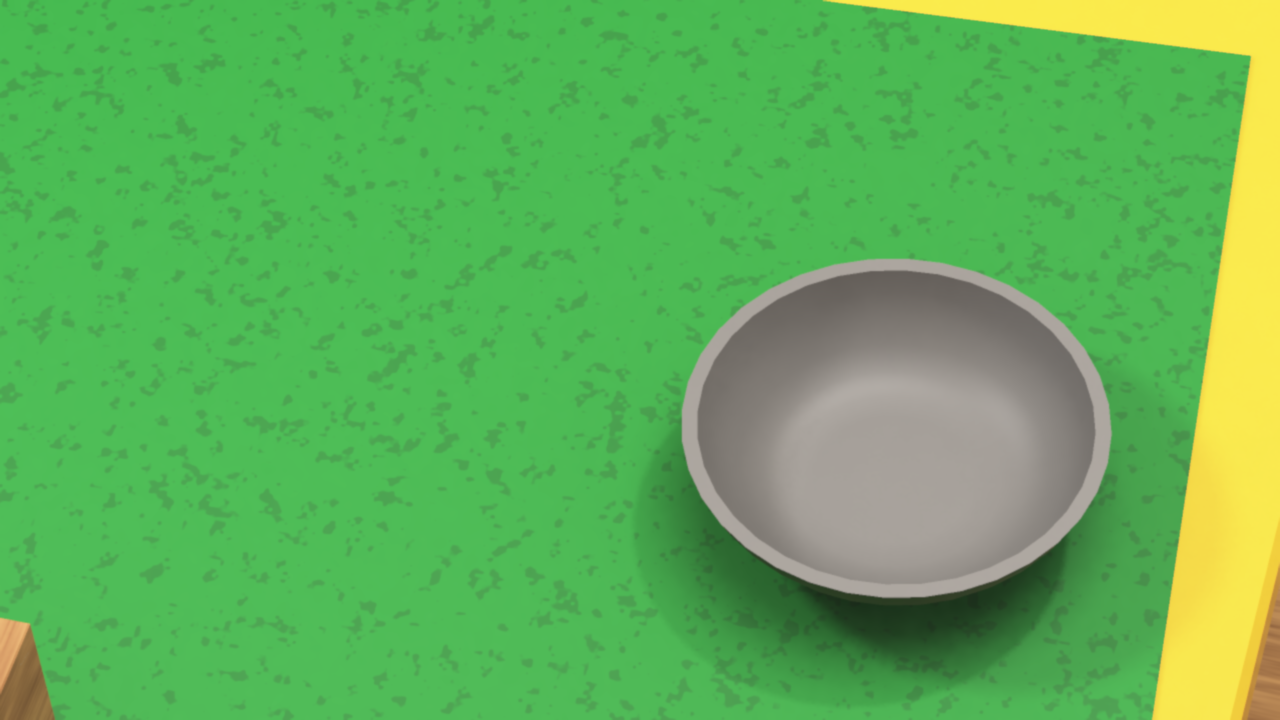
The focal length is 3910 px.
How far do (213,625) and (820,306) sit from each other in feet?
0.44

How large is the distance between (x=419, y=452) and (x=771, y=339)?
0.07m

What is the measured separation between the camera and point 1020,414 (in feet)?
2.50

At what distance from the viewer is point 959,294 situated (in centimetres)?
76.8

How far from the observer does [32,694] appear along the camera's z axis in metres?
0.71

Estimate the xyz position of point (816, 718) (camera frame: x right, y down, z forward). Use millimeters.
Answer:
(33, 67, 729)

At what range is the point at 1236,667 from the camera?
28.92 inches

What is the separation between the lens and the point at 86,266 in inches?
31.64

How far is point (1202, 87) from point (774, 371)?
0.409ft

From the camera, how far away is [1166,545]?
752mm

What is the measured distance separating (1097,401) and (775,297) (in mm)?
67

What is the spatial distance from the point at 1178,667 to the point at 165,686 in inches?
7.51

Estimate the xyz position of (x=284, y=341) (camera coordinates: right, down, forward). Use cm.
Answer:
(-7.2, -0.4, 79.0)

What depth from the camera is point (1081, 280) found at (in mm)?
794

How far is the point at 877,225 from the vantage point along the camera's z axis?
2.640 feet

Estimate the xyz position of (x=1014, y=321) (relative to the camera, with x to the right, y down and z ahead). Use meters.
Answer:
(0.073, -0.008, 0.764)

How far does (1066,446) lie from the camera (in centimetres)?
75.1
